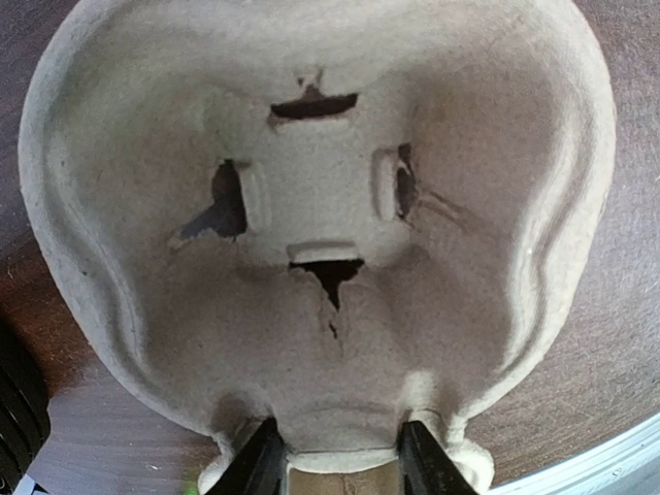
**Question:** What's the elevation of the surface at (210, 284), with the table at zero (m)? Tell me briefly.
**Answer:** It's 0.015 m up.

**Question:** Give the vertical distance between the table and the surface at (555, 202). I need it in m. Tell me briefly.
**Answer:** Its height is 0.041 m.

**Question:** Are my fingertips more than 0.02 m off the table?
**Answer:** yes

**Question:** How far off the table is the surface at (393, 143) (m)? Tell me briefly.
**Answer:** It's 0.000 m up.

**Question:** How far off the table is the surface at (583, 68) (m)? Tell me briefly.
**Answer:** Its height is 0.044 m.

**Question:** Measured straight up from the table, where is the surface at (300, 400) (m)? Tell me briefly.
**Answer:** Its height is 0.035 m.

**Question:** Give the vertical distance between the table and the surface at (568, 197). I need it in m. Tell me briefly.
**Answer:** Its height is 0.042 m.

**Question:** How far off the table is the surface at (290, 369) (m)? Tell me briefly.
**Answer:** Its height is 0.028 m.

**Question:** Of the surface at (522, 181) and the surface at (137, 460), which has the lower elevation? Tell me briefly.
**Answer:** It's the surface at (137, 460).

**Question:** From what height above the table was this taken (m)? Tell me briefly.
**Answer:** The camera is at 0.088 m.

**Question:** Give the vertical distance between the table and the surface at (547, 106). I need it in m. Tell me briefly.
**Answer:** Its height is 0.040 m.

